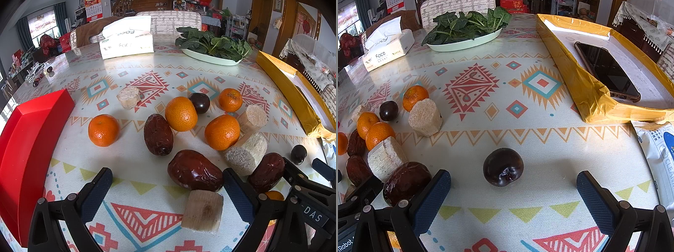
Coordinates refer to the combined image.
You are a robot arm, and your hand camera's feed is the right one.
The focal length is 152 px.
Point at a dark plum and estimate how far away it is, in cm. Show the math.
Pixel: (503, 167)
Opposite edges: (483, 177), (520, 156)
Apparent span = √((520 - 483)² + (177 - 156)²) = 43 px
Physical span ≈ 2.9 cm
Depth = focal length · physical span / apparent span = 152 · 2.9 / 43 = 10.3 cm
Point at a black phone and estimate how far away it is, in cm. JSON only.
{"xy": [607, 71], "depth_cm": 18.9}
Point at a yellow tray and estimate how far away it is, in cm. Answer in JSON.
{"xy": [585, 91], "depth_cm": 13.3}
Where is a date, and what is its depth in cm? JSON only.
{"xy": [405, 183], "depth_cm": 8.1}
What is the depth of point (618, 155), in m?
0.122
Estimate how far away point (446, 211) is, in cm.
9.6
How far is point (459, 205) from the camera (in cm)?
9.9
